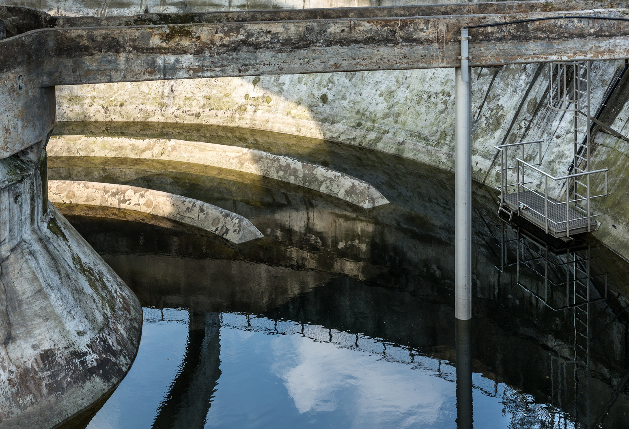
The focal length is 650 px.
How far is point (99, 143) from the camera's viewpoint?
19579 millimetres

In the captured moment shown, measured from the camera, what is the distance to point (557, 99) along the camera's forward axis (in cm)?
1423

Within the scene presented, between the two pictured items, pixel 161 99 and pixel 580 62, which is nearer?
pixel 580 62

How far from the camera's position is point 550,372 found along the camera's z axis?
895cm

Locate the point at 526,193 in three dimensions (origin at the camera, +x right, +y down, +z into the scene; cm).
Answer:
(456, -46, 1409)

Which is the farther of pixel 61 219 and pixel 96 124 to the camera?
pixel 96 124

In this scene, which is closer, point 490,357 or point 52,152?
point 490,357

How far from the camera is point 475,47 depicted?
874 centimetres

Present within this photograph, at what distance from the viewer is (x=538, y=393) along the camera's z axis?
8522mm

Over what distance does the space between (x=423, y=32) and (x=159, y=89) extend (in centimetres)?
1702

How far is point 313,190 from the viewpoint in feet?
53.3

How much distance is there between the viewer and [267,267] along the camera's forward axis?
41.1ft

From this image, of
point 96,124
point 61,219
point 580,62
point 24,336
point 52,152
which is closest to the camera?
point 24,336

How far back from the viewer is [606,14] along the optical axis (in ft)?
30.8

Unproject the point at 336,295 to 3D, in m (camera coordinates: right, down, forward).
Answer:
(0.38, 1.41, 11.34)

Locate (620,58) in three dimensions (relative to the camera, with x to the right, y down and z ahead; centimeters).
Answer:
(417, -213, 892)

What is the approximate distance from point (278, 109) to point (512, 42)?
1376 centimetres

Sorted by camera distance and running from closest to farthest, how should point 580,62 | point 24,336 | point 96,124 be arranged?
1. point 24,336
2. point 580,62
3. point 96,124

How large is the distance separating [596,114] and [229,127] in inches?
490

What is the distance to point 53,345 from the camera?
826cm

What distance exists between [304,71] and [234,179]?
29.3 feet

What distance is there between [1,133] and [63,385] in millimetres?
3201

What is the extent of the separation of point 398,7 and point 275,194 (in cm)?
626
